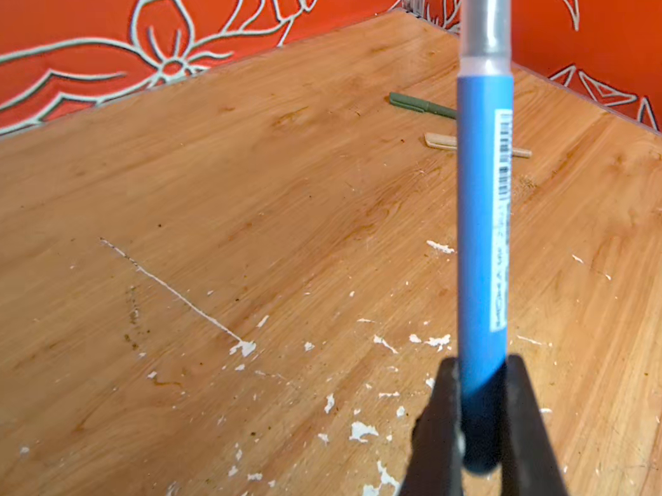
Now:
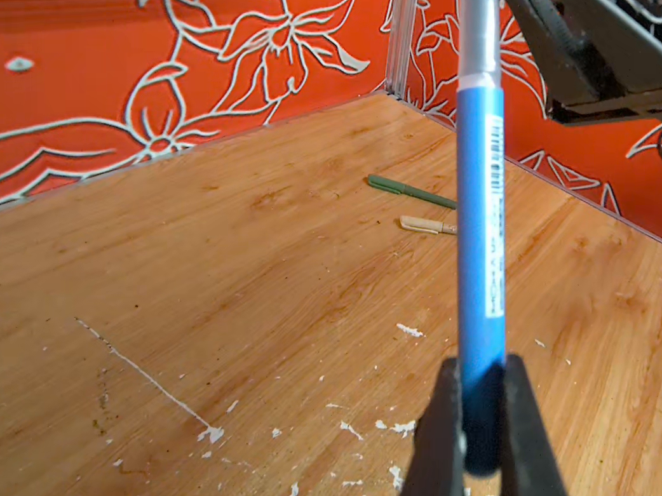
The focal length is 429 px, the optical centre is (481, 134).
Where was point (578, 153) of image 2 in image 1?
[613, 67]
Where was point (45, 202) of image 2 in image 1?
[62, 127]
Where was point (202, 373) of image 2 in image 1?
[230, 290]
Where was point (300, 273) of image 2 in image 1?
[323, 192]
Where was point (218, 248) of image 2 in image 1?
[238, 169]
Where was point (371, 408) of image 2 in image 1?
[405, 323]
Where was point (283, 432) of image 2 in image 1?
[315, 346]
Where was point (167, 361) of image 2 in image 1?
[194, 278]
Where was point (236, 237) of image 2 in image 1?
[255, 158]
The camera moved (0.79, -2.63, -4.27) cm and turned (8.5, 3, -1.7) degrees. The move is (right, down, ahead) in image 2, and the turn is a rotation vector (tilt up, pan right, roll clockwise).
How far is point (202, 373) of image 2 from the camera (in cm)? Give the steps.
Match in image 1: (230, 290)
Lens distortion: small, but non-square pixels can throw off triangulation
Estimated depth ≈ 36.2 cm
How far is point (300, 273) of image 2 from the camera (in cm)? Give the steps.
Match in image 1: (323, 192)
Lens distortion: small, but non-square pixels can throw off triangulation
Estimated depth ≈ 47.1 cm
